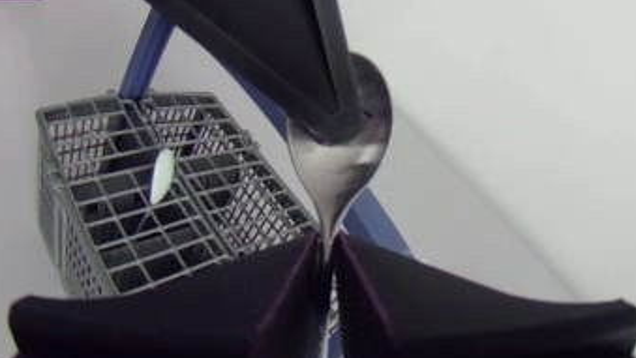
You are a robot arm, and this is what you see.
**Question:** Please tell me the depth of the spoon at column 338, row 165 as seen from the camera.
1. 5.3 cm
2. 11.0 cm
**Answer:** 2

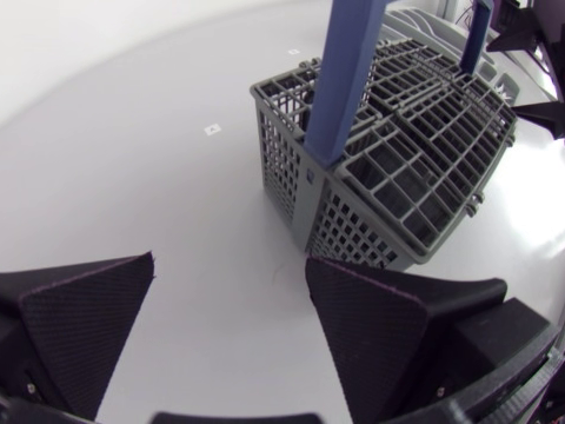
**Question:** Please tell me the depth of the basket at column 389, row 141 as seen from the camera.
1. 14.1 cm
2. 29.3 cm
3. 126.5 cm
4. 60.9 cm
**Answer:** 1

